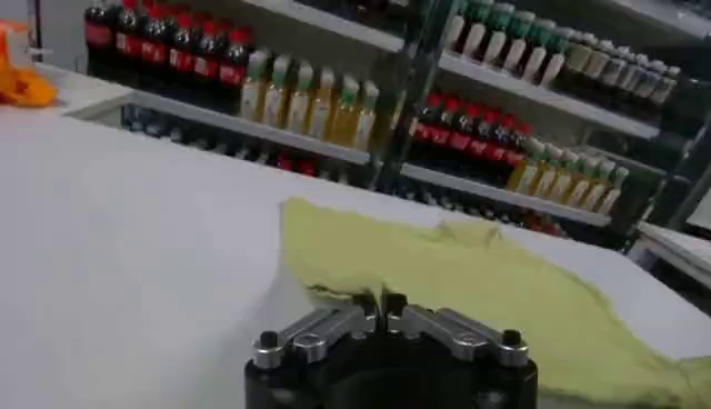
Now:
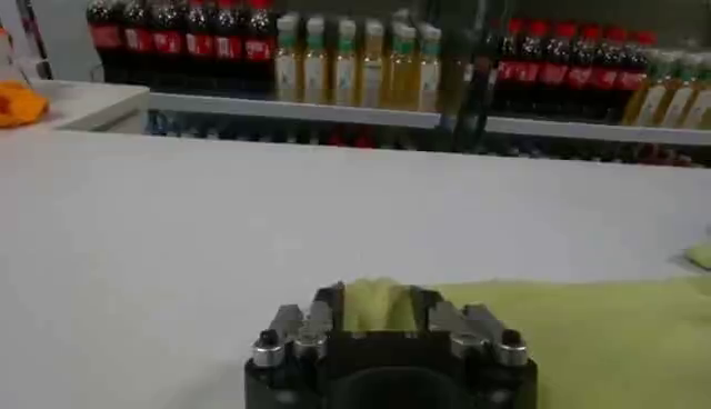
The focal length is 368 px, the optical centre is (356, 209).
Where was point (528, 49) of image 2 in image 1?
[442, 119]
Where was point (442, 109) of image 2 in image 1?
[371, 151]
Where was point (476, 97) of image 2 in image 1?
[395, 147]
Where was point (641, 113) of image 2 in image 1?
[520, 184]
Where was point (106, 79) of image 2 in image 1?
[90, 69]
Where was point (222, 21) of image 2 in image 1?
[204, 45]
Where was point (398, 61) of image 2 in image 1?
[342, 107]
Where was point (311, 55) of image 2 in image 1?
[273, 87]
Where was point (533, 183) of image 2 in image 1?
[396, 215]
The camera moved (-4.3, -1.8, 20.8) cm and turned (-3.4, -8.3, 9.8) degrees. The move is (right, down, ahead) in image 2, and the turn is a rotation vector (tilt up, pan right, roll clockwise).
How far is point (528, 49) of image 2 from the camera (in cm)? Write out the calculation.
In image 1: (442, 119)
Lens distortion: small
Corrected for the turn = (442, 119) rotated by (3.4, 8.3, -9.8) degrees = (483, 72)
Disparity in x = 483 - 528 = -45 px
Pixels from centre = 483 - 356 = 127 px
Depth = (focal length * move right - pixels from centre * move ahead) / disparity = (368 * (-4.3) - 127 * 20.8) / (-45) = (-1582.4 - 2641.6) / (-45) = -4224 / (-45) = 93.9 cm
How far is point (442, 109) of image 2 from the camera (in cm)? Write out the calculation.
In image 1: (371, 151)
Lens distortion: small
Corrected for the turn = (371, 151) rotated by (3.4, 8.3, -9.8) degrees = (413, 121)
Disparity in x = 413 - 442 = -29 px
Pixels from centre = 413 - 356 = 57 px
Depth = (focal length * move right - pixels from centre * move ahead) / disparity = (368 * (-4.3) - 57 * 20.8) / (-29) = (-1582.4 - 1185.6) / (-29) = -2768 / (-29) = 95.4 cm
